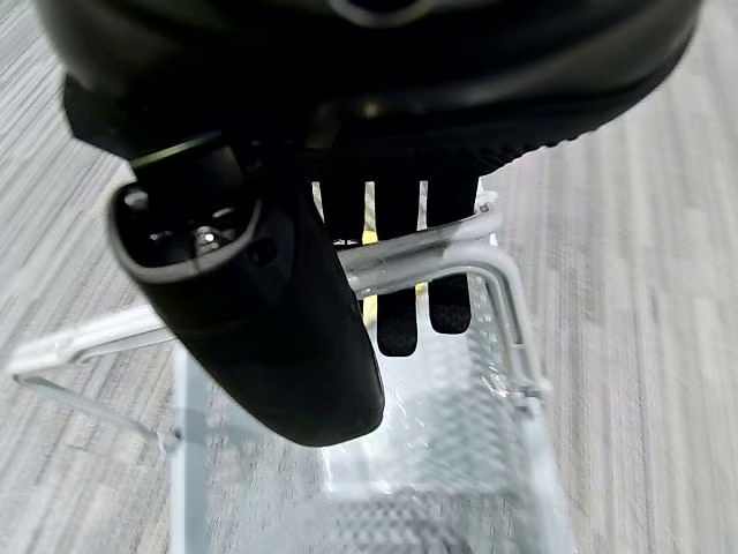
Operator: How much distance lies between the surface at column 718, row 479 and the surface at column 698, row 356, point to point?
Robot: 20.3 cm.
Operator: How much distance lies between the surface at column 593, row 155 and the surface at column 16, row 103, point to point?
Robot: 176.4 cm.
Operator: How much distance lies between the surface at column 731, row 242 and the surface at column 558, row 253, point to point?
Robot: 35.7 cm.
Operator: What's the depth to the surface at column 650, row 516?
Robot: 51.7 cm.
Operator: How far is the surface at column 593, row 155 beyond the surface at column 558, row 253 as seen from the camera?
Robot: 11.0 cm.
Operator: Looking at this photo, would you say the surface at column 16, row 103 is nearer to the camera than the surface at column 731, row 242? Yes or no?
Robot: No.
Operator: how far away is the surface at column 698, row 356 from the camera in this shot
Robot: 61.6 cm.
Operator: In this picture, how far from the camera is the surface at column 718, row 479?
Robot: 53.0 cm.
